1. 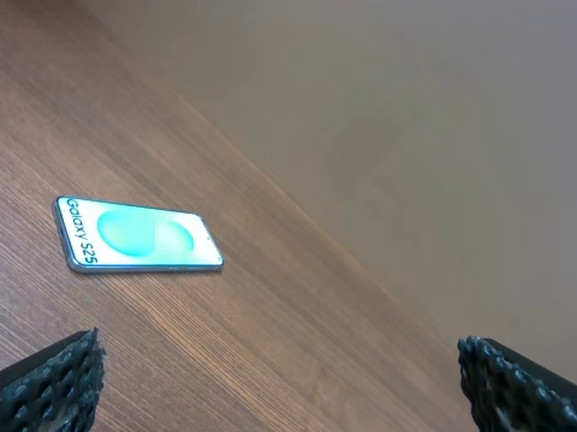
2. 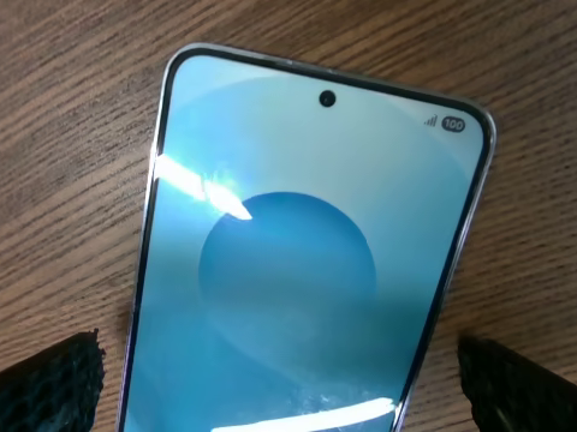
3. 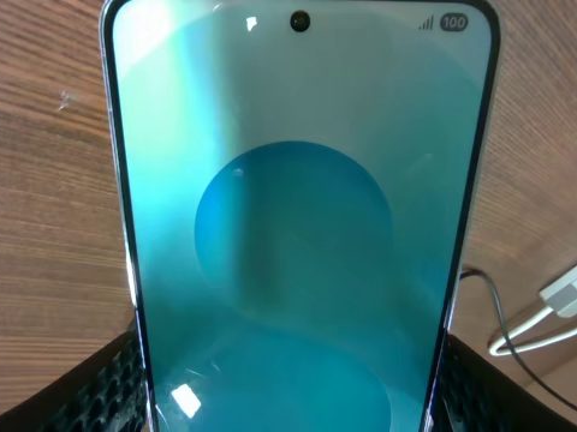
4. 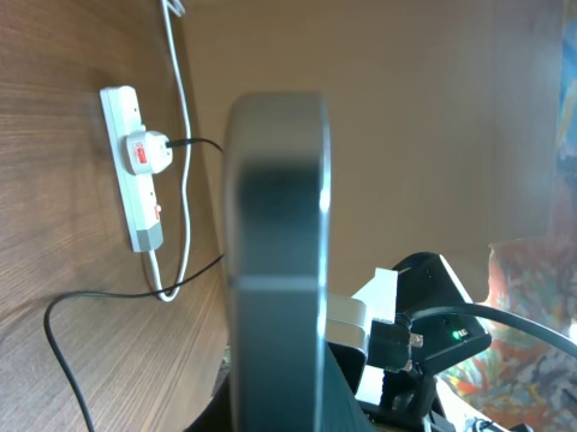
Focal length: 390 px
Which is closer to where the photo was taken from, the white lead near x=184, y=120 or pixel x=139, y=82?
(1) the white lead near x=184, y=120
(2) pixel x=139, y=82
2
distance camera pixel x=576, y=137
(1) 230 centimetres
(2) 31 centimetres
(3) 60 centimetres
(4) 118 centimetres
1
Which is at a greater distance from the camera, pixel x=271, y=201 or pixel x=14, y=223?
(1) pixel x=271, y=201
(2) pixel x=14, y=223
2
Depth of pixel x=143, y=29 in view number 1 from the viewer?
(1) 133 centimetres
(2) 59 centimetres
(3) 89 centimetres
2
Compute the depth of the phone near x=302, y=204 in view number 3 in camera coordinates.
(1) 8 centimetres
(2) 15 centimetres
1
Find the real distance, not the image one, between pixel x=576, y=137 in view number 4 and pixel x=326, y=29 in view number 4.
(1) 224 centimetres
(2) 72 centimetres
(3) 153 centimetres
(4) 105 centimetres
1
